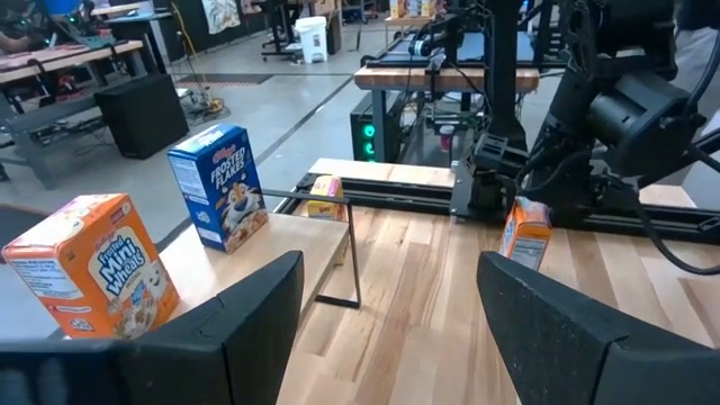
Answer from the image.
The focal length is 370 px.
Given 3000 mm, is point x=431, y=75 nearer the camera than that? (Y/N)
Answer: Y
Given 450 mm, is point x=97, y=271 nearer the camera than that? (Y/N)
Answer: Y
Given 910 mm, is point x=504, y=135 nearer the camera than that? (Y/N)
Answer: Y
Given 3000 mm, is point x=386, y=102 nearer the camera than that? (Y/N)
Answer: Y
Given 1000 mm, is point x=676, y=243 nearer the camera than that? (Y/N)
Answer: Y
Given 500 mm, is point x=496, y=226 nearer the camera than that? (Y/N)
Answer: N
